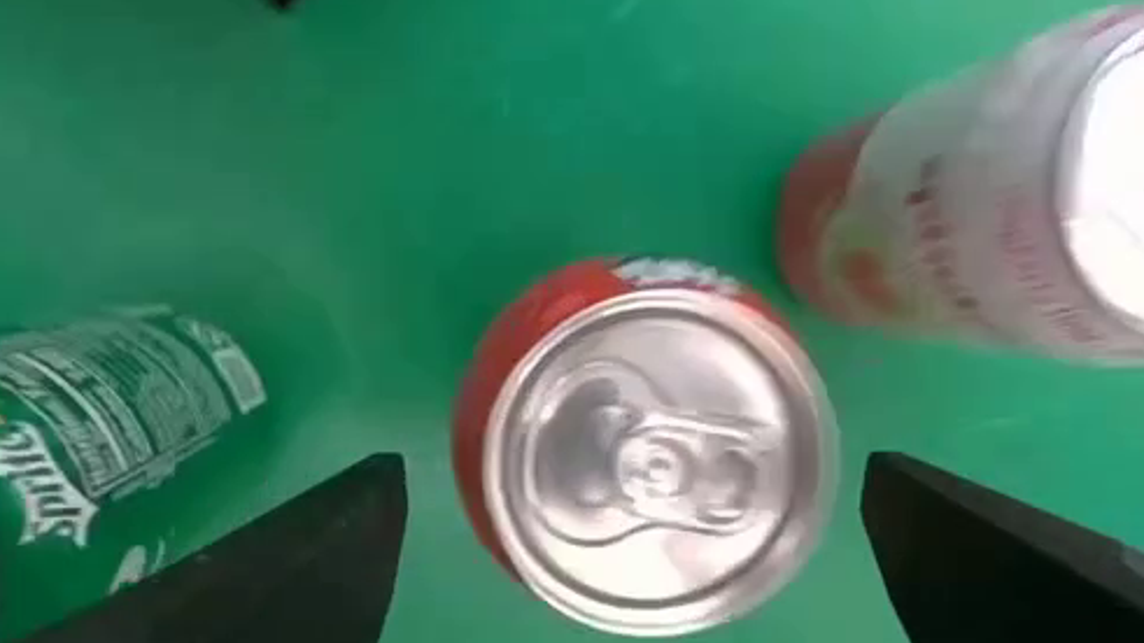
If you cut the photo vertically between the red can seen at <644, 446> and the green can seen at <36, 439>, would the green can seen at <36, 439> be on the left-hand piece? Return JSON. -> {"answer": "yes"}
Suppose the image were accidentally flipped horizontally. Would the pale can seen at <1075, 194> then show up to the right or left of the green can seen at <36, 439>? Return JSON. -> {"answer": "left"}
Listing the pale can seen at <1075, 194> and the red can seen at <644, 446> by position from left to right, someone accidentally reversed the order. Which ended up last, the pale can seen at <1075, 194> or the red can seen at <644, 446>? Return JSON. -> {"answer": "the red can"}
